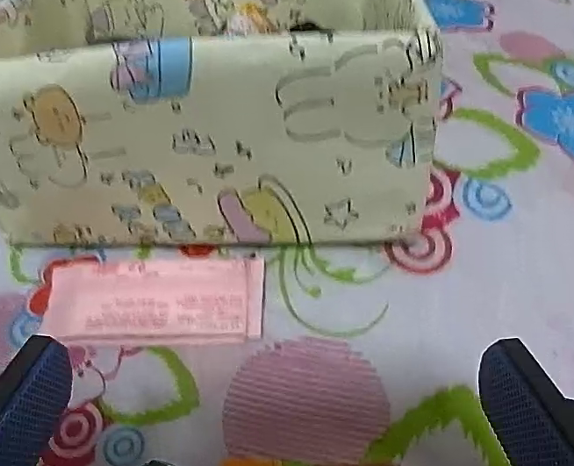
depth excess of the point at (491, 82) over the point at (167, 82) - 15.3 cm.
deeper object, the point at (127, 157) vs the point at (399, 45) - The point at (127, 157).
Euclidean distance the point at (127, 157) to the point at (382, 260) - 11.2 cm.
how much farther the point at (484, 50) is than the point at (382, 260) - 12.8 cm.
straight-line distance the point at (484, 50) to the point at (491, 82) - 4.8 cm.
the point at (544, 74) to the point at (167, 82) straight line - 27.6 cm.
the point at (544, 74) depth estimate - 32.9 cm.
